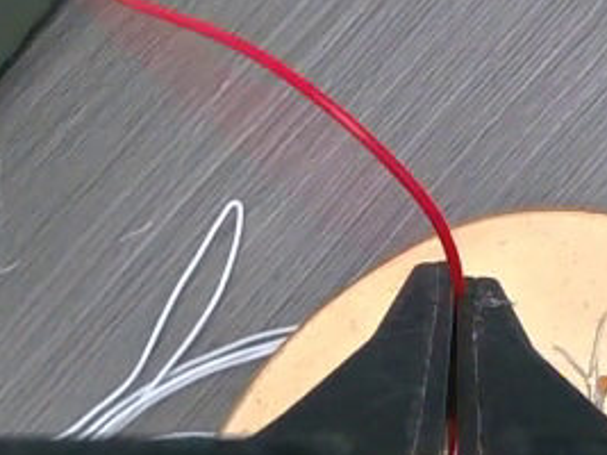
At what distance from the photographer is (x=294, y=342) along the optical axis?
10.27 inches

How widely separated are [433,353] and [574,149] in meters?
0.193

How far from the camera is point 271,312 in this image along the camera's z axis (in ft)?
0.974

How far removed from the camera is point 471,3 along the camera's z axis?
0.302 metres

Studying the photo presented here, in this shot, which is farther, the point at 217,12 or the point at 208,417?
the point at 217,12

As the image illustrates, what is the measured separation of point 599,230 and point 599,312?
0.081 ft

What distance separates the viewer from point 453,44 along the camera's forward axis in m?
0.300

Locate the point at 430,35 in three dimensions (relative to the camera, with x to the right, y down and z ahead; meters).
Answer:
(0.044, -0.066, 0.303)

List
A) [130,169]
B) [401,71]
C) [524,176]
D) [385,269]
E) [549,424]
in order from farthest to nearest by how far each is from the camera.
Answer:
[130,169] → [401,71] → [524,176] → [385,269] → [549,424]

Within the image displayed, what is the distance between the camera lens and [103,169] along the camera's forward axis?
12.94 inches

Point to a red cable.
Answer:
(287, 83)

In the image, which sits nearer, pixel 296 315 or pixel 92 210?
pixel 296 315

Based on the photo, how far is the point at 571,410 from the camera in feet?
0.282

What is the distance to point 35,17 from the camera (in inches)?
13.46

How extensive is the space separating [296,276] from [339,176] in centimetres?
3.6

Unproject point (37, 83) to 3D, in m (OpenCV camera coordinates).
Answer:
(-0.095, -0.053, 0.346)

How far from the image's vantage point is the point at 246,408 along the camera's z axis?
10.31 inches

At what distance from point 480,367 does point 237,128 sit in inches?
8.96
